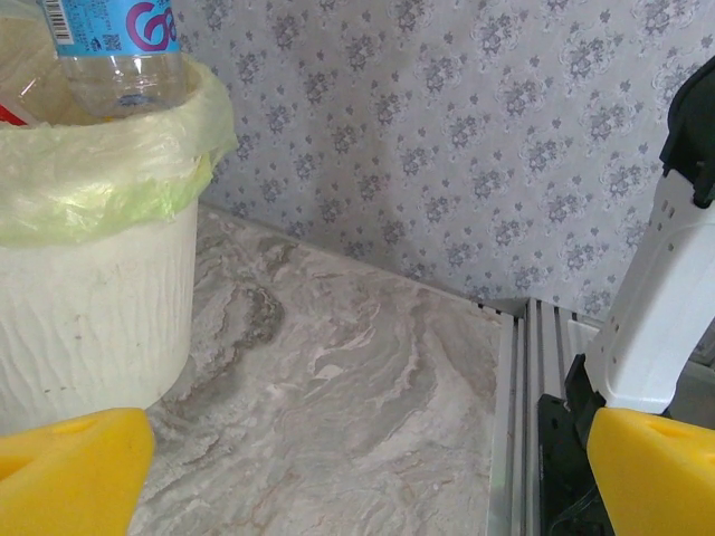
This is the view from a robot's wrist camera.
sideways and up-down TCP shift to the bottle at (117, 45) ... left by 14.5 cm; up by 8.0 cm
end effector to the bottle at (117, 45) axial ... 21.0 cm
